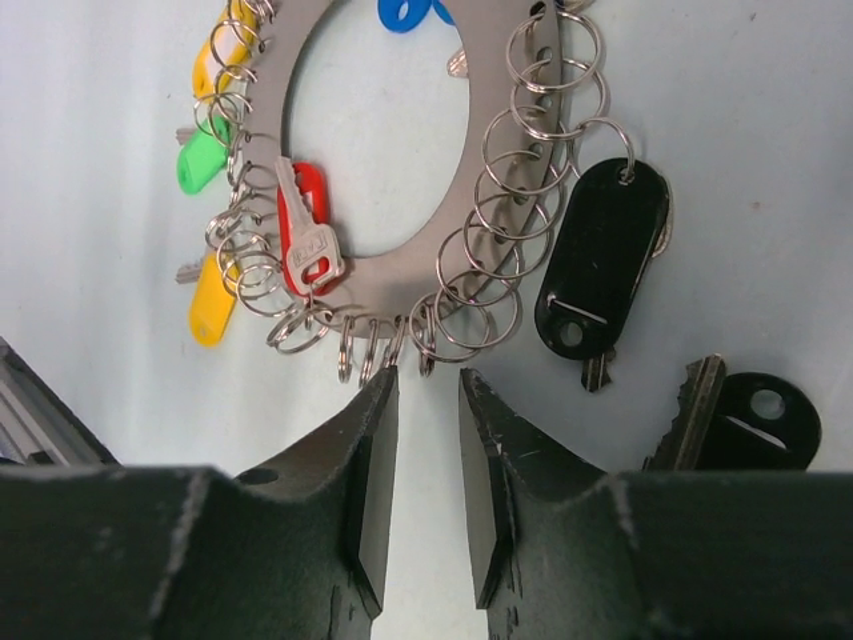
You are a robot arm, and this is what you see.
- For a person standing where the camera is and facing the same way, which hand, right or left, is nearer to the black tag located at 615,220?
A) right B) left
- A
- Listing them left to right as the camera sees them, which should I name first, the silver key located at 312,240 or the black tag located at 615,220?
A) the silver key B) the black tag
- A
